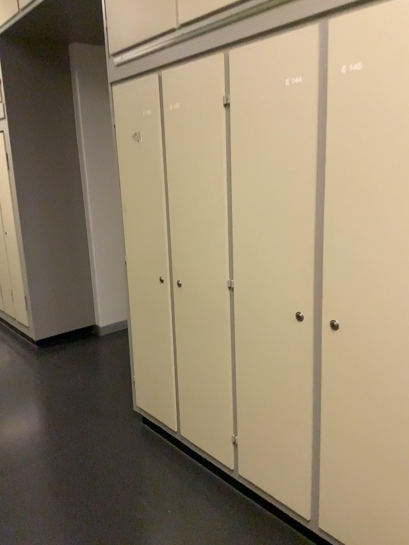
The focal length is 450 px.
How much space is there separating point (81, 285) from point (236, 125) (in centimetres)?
277

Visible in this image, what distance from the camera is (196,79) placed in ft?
5.70

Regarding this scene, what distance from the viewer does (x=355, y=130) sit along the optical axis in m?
1.27

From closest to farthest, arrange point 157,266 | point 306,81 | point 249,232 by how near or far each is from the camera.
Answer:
point 306,81 < point 249,232 < point 157,266

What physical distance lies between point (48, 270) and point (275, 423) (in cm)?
262

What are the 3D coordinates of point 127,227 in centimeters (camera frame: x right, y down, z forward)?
(-37, -19, 219)

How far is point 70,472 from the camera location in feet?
7.17

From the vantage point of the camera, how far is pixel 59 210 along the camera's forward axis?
3.77m

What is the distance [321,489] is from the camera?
1612 mm

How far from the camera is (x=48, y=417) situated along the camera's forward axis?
8.78 feet

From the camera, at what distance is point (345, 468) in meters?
1.51

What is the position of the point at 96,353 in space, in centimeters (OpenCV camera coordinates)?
(-86, 69, 361)

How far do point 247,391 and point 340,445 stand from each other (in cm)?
43

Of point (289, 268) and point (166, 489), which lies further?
point (166, 489)

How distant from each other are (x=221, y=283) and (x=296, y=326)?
0.38 m

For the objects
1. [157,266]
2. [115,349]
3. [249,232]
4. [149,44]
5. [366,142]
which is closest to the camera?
[366,142]

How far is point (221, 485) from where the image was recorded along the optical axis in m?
2.05

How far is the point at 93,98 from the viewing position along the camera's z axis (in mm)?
3760

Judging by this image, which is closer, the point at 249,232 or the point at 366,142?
the point at 366,142

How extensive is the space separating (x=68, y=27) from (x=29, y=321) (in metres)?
2.26

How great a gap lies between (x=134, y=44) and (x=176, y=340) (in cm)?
135

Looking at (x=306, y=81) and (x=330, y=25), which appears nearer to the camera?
(x=330, y=25)

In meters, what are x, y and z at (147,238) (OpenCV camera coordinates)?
(-0.27, -0.13, 2.17)
